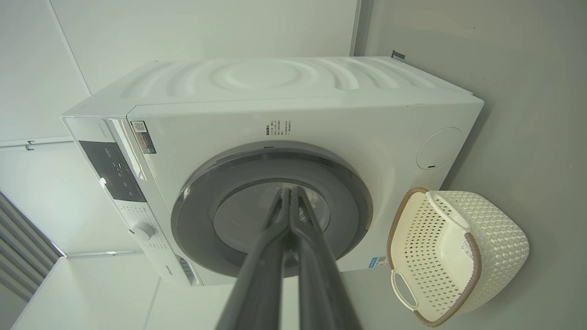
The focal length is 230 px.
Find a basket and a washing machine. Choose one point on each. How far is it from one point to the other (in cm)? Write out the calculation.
Basket: pixel (497, 239), depth: about 37.7 cm
Washing machine: pixel (275, 82), depth: about 48.7 cm
Gap across the image: about 50.0 cm
Depth gap = 48.7 - 37.7 = 11.0 cm
Distance = sqrt(gap across the image^2 + depth gap^2) = sqrt(50.0^2 + 11.0^2) = 51.2 cm
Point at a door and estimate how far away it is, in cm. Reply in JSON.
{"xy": [192, 215], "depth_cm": 48.1}
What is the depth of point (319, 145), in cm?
43.7
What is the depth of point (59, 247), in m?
1.370
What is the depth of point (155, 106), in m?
0.388
